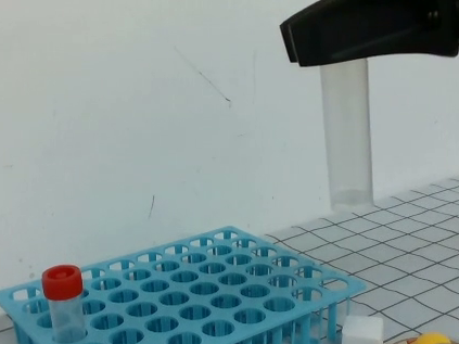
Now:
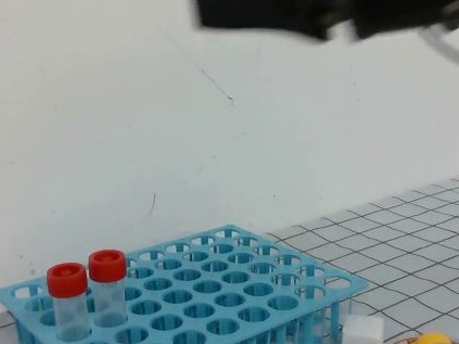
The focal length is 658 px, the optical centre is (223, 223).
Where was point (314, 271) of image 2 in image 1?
[311, 273]
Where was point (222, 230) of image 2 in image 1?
[222, 232]
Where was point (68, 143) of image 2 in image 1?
[66, 147]
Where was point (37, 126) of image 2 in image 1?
[35, 130]
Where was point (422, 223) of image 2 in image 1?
[421, 222]
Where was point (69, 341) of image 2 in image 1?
[65, 343]
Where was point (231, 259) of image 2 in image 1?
[229, 261]
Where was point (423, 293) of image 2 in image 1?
[423, 293]
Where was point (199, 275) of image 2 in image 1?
[196, 276]
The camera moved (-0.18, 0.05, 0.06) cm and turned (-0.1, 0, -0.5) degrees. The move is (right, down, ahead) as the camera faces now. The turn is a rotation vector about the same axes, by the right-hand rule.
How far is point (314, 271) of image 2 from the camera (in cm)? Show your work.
Same point in image 1: (311, 273)
Lens distortion: small
Corrected for the turn = (311, 273) rotated by (0.1, 0, 0.5) degrees = (311, 273)
Disparity in x = 311 - 314 = -3 px, too small to triangulate
Depth by eye: about 65.8 cm
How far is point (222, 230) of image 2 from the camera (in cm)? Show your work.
Same point in image 1: (222, 232)
Lens distortion: small
Corrected for the turn = (222, 232) rotated by (0.1, 0, 0.5) degrees = (222, 231)
Disparity in y = 231 - 230 = 1 px, too small to triangulate
Depth by eye: about 80.5 cm
